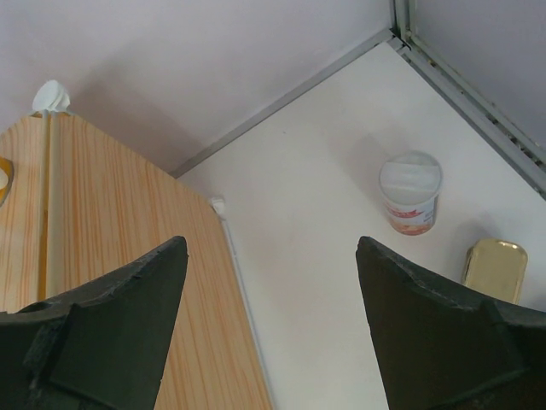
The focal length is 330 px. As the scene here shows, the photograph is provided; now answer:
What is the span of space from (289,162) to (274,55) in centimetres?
18.0

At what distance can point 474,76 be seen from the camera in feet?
1.638

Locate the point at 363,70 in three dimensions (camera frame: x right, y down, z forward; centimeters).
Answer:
(15.1, -23.3, 57.5)

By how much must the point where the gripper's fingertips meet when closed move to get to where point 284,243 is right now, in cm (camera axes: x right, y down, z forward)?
(1.5, 4.2, 36.6)

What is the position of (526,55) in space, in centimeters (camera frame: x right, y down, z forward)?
(29.5, -17.6, 38.8)

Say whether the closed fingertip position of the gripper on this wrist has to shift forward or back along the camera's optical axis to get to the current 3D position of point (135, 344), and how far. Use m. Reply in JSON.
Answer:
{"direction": "back", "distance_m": 0.058}

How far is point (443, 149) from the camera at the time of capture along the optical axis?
474mm

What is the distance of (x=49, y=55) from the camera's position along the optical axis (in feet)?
1.381

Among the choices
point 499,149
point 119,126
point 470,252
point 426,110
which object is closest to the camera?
point 470,252

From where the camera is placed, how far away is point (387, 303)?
0.110 m

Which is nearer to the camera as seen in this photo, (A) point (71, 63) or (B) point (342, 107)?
(A) point (71, 63)

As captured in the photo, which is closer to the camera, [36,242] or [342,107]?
[36,242]

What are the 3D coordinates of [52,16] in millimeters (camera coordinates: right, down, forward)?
(-264, -222, 390)

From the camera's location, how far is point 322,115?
573mm

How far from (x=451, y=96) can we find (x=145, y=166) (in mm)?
461

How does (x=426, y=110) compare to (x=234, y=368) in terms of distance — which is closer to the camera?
(x=234, y=368)

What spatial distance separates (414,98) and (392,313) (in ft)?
1.620

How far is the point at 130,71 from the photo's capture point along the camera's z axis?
479 millimetres

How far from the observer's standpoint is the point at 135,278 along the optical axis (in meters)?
0.095

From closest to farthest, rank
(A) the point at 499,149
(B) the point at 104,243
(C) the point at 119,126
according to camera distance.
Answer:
(B) the point at 104,243 → (A) the point at 499,149 → (C) the point at 119,126

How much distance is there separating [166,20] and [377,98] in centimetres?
33.7

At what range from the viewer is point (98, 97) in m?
0.492

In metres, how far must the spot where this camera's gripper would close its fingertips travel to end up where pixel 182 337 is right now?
0.237

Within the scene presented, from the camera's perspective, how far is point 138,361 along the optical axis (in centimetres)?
9.4

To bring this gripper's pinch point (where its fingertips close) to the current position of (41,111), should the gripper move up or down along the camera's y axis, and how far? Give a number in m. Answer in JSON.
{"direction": "up", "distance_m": 0.107}

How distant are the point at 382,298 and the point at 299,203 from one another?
41.6cm

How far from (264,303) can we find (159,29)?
0.411m
